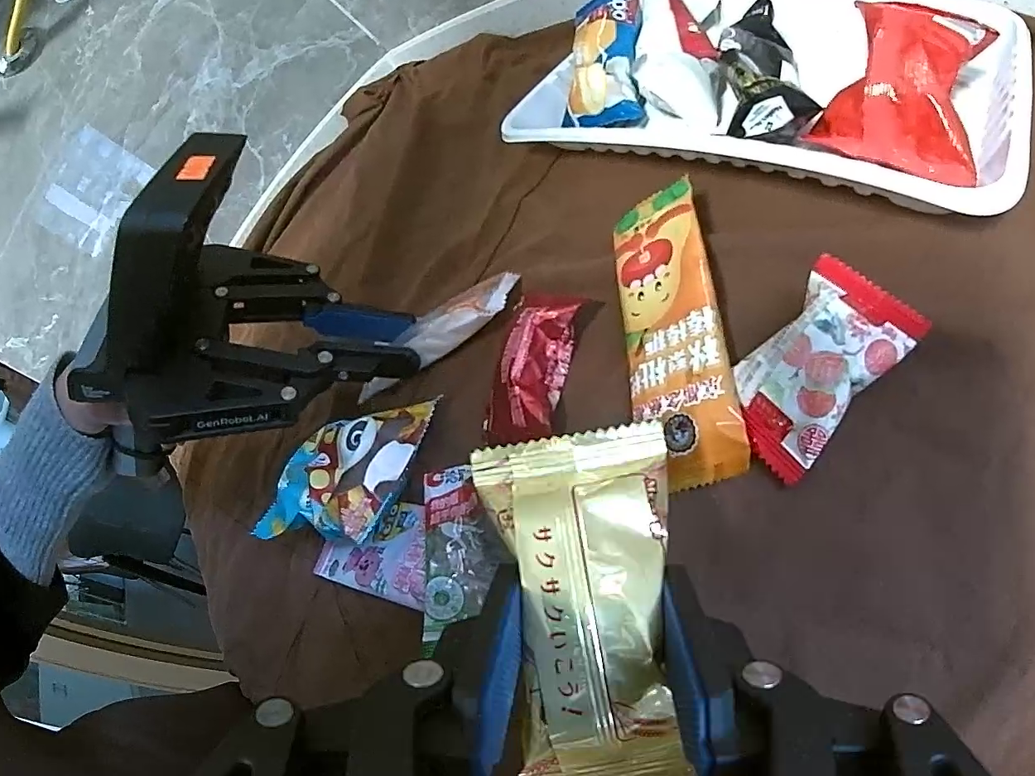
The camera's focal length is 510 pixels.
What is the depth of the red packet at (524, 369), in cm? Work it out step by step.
True size ≈ 2.8 cm
Endpoints: (500, 363), (565, 380)
Size in the image = sqrt((565 - 500)^2 + (380 - 363)^2) = 67 px
Depth = focal length * true size / size in the image = 510 * 2.8 / 67 = 21.3 cm
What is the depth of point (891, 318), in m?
0.141
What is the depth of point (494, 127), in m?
0.331
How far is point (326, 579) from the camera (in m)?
0.242
